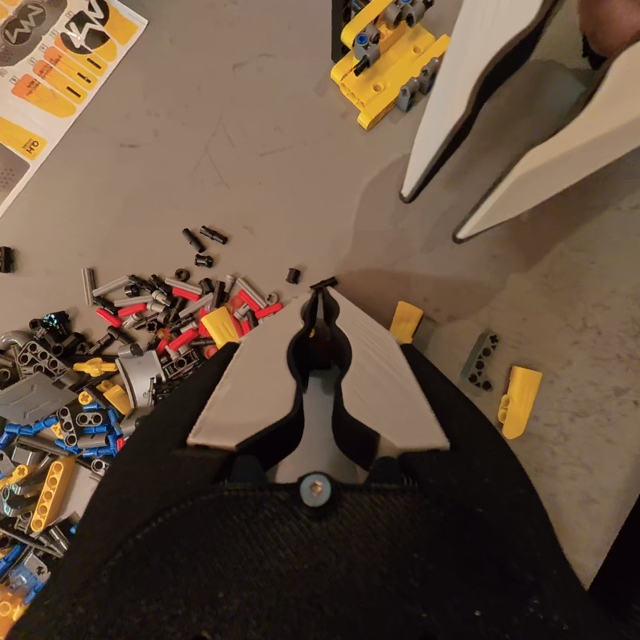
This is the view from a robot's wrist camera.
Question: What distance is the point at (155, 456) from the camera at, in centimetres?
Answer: 6.1 centimetres from the camera.

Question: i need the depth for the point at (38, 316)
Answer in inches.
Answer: 6.5 inches or so.

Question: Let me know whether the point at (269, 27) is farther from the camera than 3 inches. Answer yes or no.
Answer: yes

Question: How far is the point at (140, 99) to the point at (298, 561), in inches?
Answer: About 9.6 inches.

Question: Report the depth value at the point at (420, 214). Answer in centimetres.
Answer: Close to 16.0 centimetres.

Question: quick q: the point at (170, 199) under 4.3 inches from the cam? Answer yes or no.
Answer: no

